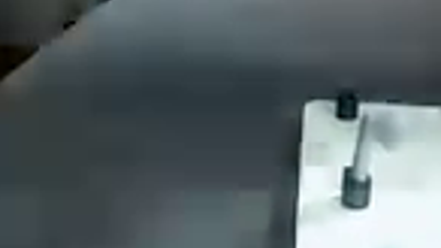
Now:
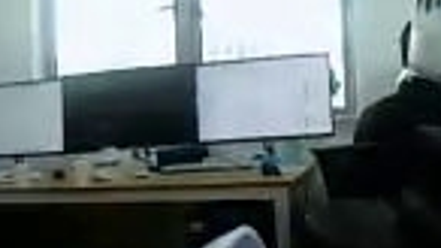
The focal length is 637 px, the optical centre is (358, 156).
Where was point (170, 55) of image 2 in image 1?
out of view
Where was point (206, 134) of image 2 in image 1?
out of view
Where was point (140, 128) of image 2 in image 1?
out of view
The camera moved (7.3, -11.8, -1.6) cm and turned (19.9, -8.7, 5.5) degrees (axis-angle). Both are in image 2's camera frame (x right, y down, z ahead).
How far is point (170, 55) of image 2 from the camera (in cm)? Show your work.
In image 1: out of view, so can't triangulate
Depth ≈ 302.7 cm
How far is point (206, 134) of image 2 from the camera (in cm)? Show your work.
In image 1: out of view, so can't triangulate
Depth ≈ 257.4 cm
